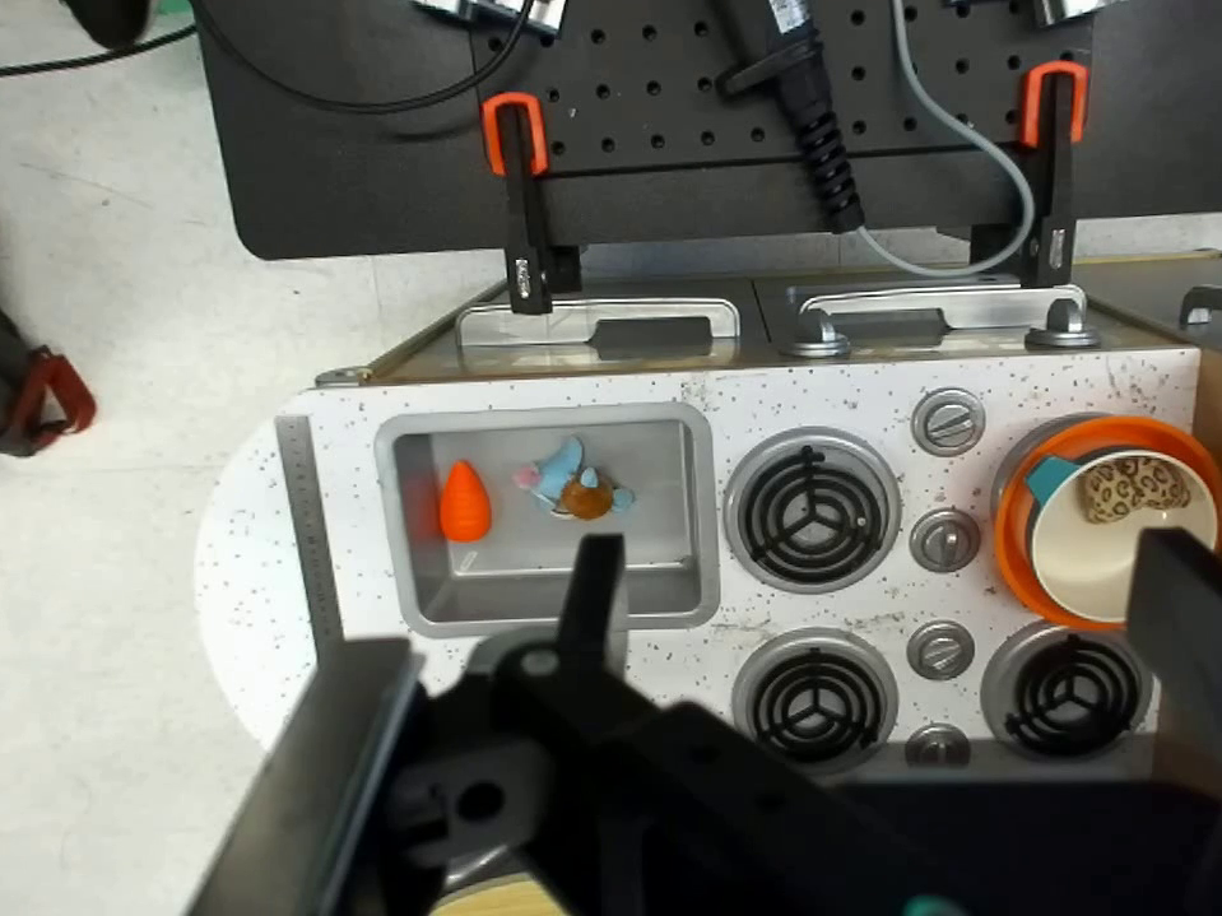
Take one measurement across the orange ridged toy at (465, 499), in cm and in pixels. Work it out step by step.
Real size ≈ 7.4 cm
Endpoints: (465, 460), (465, 543)
Size in pixels = 543 - 460 = 83 px
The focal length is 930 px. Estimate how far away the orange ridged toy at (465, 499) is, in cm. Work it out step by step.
Depth = focal length * real size / size in pixels = 930 * 7.4 / 83 = 82.9 cm
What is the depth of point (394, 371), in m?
0.768
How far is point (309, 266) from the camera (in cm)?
129.1
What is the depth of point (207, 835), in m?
1.540
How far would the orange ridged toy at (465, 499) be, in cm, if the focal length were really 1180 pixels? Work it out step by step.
Depth = focal length * real size / size in pixels = 1180 * 7.4 / 83 = 105.2 cm
